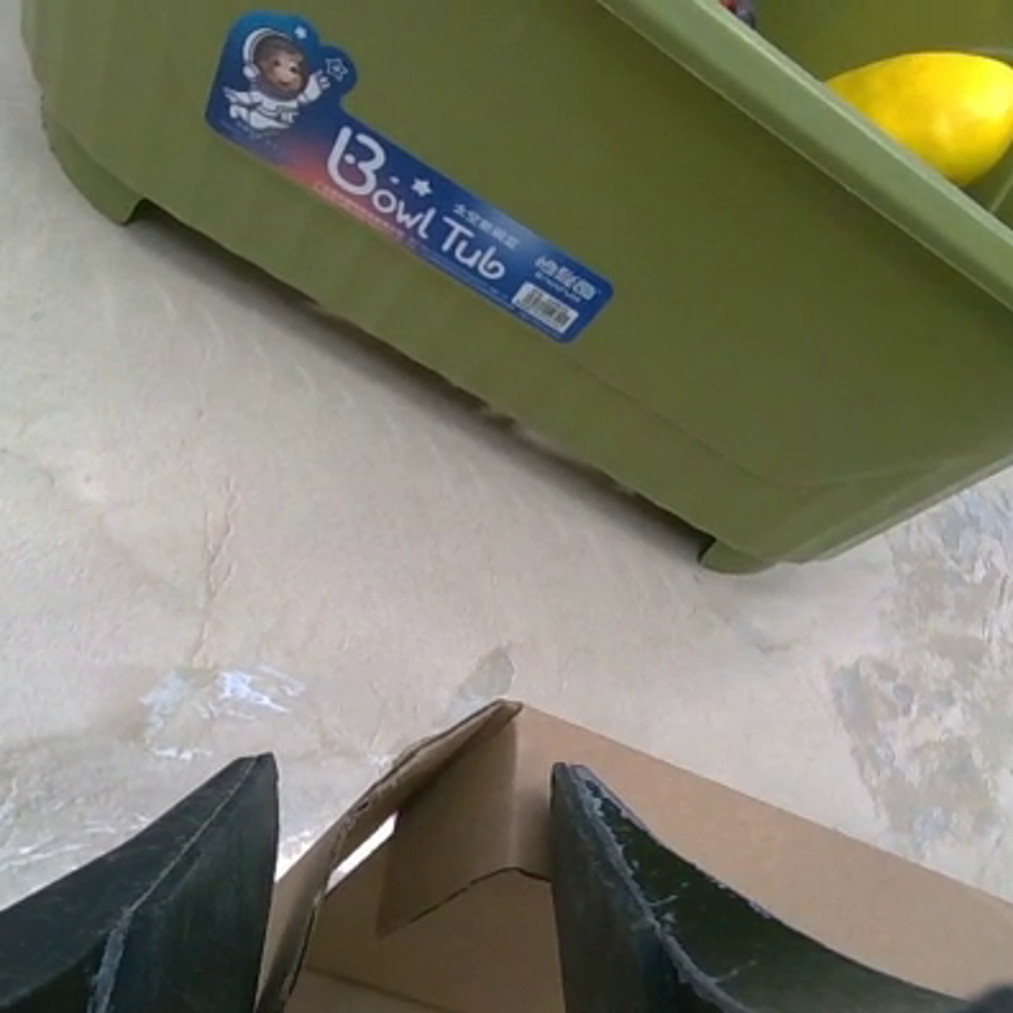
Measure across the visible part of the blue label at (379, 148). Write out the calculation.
Physical size ≈ 11.7 cm
Edges: (223, 53), (609, 290)
Size in pixels = √((609 - 223)² + (290 - 53)²) = 453 px
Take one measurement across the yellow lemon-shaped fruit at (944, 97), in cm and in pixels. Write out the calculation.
Physical size ≈ 5.8 cm
Edges: (892, 59), (1010, 145)
Size in pixels = √((1010 - 892)² + (145 - 59)²) = 146 px
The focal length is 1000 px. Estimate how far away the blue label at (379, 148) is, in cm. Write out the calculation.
Depth = focal length · physical size / size in pixels = 1000 · 11.7 / 453 = 25.8 cm
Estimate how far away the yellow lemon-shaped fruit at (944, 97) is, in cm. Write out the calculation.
Depth = focal length · physical size / size in pixels = 1000 · 5.8 / 146 = 39.7 cm
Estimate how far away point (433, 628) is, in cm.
31.7
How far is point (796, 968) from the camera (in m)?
0.077
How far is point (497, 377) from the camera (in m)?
0.321
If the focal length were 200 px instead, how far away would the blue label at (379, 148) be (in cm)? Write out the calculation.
Depth = focal length · physical size / size in pixels = 200 · 11.7 / 453 = 5.2 cm
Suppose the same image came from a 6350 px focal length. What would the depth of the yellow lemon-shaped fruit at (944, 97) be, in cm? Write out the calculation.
Depth = focal length · physical size / size in pixels = 6350 · 5.8 / 146 = 252.3 cm
